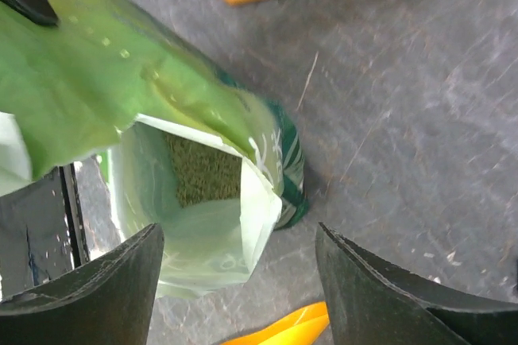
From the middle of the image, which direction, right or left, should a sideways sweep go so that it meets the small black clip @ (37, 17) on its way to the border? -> left
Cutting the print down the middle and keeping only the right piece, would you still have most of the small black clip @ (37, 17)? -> no
